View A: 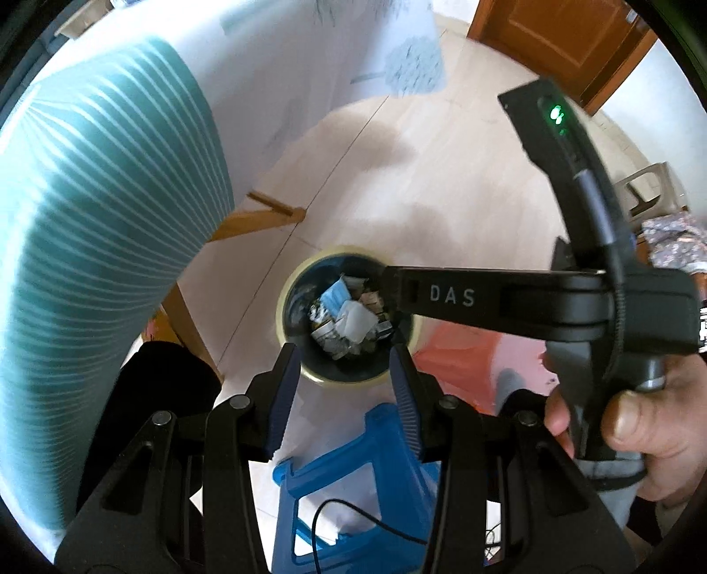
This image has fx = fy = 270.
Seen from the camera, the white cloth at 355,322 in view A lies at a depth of 60.1 cm.
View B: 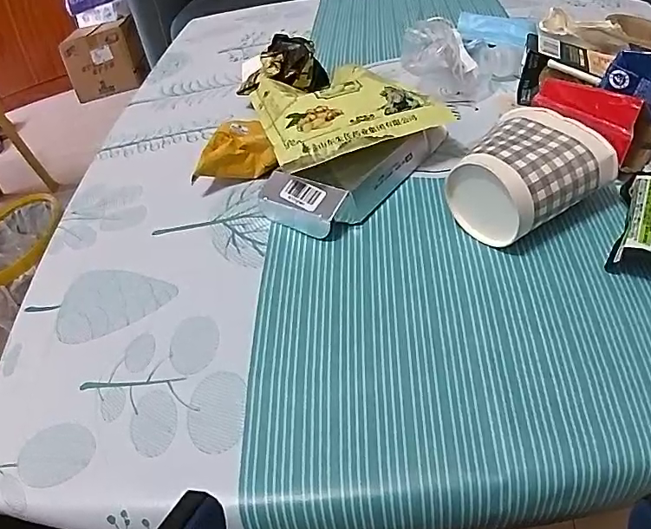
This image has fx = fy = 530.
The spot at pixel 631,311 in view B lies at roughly 27.9 cm from the camera.
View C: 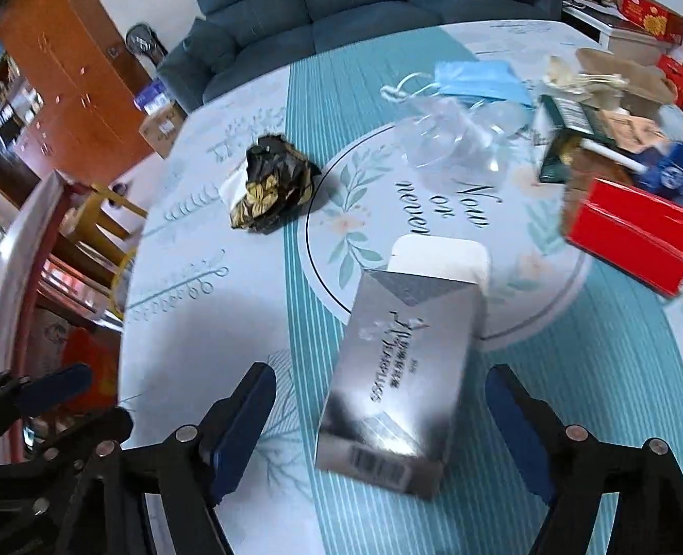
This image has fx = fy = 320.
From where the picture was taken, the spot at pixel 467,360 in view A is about 48.2 cm away.
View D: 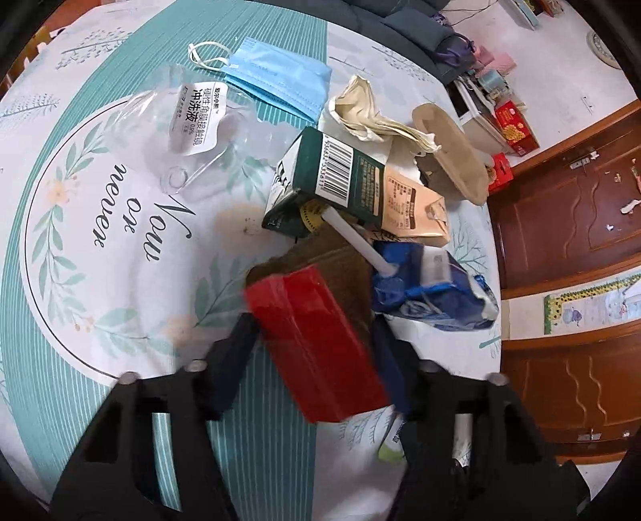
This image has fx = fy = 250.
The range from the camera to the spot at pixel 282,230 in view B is 37.1 cm.
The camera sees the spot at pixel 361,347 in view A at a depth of 64.4 cm.
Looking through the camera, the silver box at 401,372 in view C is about 13.9 cm away.
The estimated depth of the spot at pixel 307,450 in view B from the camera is 24.9 cm.
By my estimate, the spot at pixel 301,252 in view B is 35.2 cm from the camera.
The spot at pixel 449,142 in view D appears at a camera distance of 21.1 cm.
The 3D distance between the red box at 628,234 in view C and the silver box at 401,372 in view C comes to 16.2 cm.
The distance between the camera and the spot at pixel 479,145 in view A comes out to 91.1 cm.
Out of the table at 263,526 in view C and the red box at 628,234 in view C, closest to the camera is the red box.
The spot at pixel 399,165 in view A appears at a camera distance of 88.5 cm.
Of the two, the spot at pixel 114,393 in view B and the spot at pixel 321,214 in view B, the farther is the spot at pixel 321,214 in view B.
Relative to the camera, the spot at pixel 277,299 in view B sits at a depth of 32.5 cm.
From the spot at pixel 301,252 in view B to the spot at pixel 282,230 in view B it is 2.9 cm.
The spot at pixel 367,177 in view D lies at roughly 11.9 cm from the camera.
